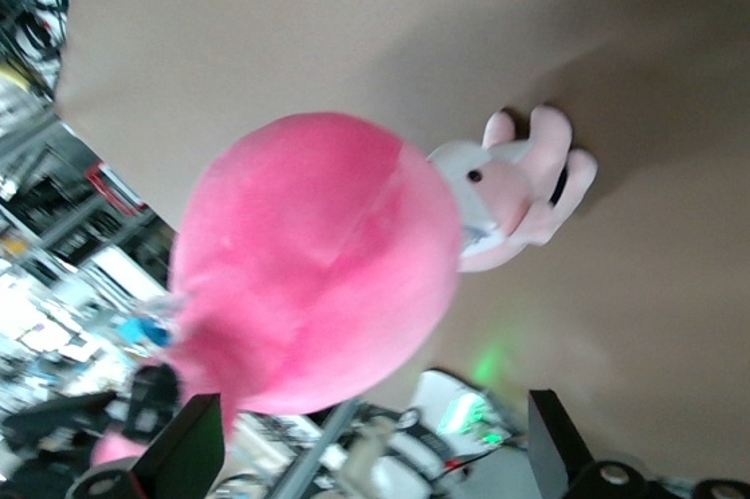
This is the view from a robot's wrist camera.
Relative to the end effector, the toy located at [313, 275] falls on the left.
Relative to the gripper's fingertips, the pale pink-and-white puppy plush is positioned 0.10 metres right, 0.05 metres up and 0.26 metres forward.
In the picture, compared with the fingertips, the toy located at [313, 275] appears higher.
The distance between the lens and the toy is 0.29 metres.
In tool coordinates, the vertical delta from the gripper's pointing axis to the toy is 0.01 metres up.
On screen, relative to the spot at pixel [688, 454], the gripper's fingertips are higher.
